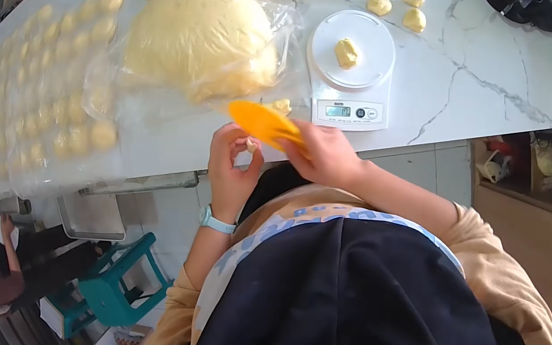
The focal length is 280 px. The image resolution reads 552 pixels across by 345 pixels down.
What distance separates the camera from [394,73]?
0.402 metres

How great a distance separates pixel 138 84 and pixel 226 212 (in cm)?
25.9

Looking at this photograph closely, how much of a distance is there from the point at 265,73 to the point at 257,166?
0.134 meters

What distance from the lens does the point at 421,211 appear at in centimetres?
31.9

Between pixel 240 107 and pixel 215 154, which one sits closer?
pixel 240 107

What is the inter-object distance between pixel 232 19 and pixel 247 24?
2.4cm

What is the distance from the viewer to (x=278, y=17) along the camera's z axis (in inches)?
15.12

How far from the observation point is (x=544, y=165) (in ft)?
2.205

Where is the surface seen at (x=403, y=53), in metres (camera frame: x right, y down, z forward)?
(0.208, -0.197, 0.389)

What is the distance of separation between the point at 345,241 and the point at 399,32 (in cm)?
37.1

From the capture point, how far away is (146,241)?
131.3cm

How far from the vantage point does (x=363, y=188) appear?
1.131 ft

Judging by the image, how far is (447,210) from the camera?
313 mm

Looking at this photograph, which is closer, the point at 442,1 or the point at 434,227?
the point at 434,227

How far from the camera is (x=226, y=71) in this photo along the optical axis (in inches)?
15.03

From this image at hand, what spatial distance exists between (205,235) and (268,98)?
0.771 feet

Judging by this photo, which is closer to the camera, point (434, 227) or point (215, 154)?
point (434, 227)

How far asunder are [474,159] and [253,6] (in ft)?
4.298

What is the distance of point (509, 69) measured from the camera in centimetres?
36.7

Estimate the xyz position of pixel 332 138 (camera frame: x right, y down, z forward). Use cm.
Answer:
(6.7, -4.1, 32.5)

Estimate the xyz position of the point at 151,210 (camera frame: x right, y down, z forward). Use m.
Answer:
(-0.659, 0.203, 1.335)
